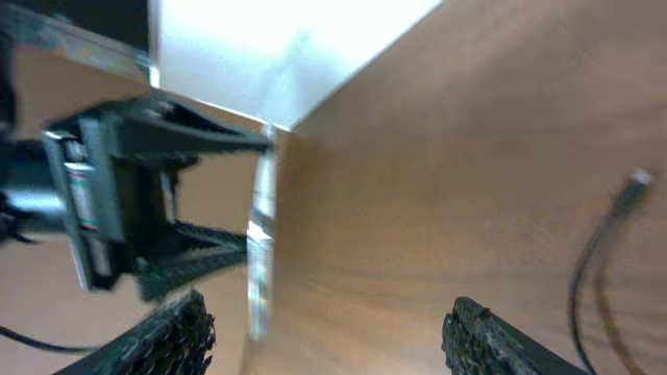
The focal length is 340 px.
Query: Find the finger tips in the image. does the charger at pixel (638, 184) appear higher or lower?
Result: Higher
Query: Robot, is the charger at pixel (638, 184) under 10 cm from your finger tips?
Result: No
